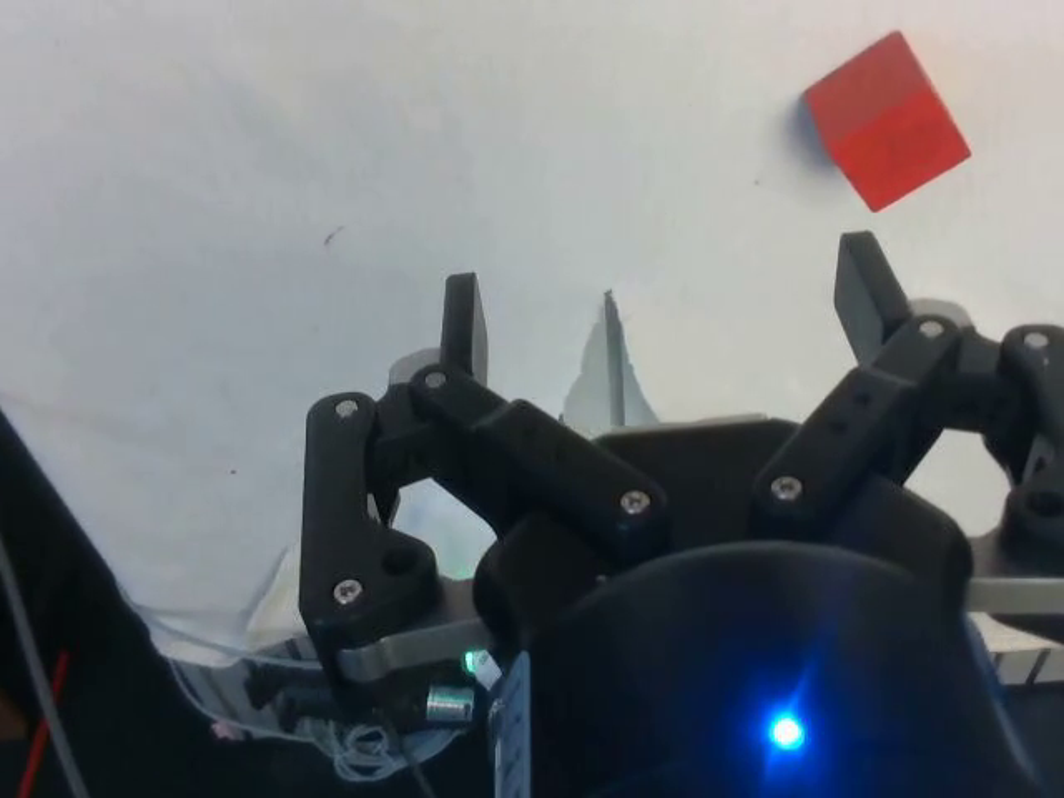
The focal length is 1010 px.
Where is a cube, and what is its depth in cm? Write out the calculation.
Location: (885, 122)
Endpoints: (844, 63), (920, 186)
Apparent size = √((920 - 844)² + (186 - 63)²) = 145 px
Real size ≈ 6.8 cm
Distance from the camera = focal length × real size / apparent size = 1010 × 6.8 / 145 = 47.4 cm
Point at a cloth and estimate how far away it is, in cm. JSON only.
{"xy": [334, 167], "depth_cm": 51.2}
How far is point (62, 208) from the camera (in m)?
0.528
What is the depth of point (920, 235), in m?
0.553
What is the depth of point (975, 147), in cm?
51.4
